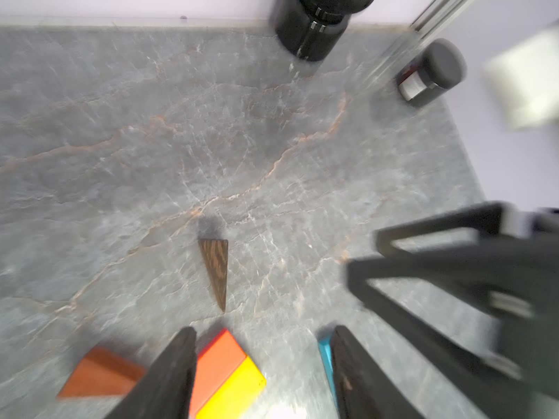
In the end effector's frame, what displacement reaches the yellow brick at pixel (233, 397)?
A: 1 inch to the right / 6 inches up / 2 inches forward B: 1 inch to the left / 6 inches up / 2 inches forward C: 1 inch to the left / 6 inches down / 2 inches forward D: 1 inch to the right / 6 inches down / 2 inches forward
C: 1 inch to the left / 6 inches down / 2 inches forward
